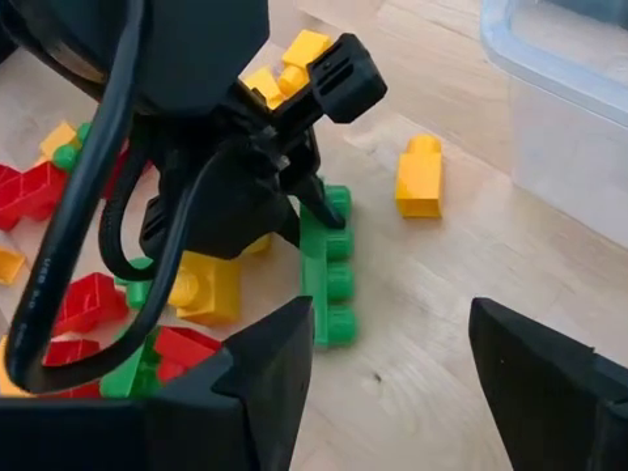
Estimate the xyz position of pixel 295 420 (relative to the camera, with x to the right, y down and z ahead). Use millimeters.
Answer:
(-4, 38, 87)

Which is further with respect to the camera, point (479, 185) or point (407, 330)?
point (479, 185)

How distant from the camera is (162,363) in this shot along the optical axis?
12.64 inches

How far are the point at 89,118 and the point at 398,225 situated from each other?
38.6cm

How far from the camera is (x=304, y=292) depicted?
298 millimetres

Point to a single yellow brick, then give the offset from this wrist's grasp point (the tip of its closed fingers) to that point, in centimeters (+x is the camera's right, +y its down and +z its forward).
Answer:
(420, 177), offset (5.5, -6.1, 18.8)

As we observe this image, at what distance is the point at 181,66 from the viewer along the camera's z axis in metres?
0.178

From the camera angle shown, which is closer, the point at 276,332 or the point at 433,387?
the point at 276,332

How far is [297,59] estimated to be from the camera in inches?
14.94

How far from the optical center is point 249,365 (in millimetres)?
67

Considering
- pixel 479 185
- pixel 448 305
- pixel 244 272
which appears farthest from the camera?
pixel 244 272

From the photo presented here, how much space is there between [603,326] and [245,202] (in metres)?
0.231

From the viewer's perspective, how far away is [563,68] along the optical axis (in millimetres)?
166

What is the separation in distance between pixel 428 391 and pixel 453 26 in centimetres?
31.5

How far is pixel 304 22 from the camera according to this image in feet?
1.444

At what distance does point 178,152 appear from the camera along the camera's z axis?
21.8cm

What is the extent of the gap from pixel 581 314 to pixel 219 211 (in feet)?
0.758

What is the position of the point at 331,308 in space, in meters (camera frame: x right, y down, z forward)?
(0.013, 0.052, 0.301)
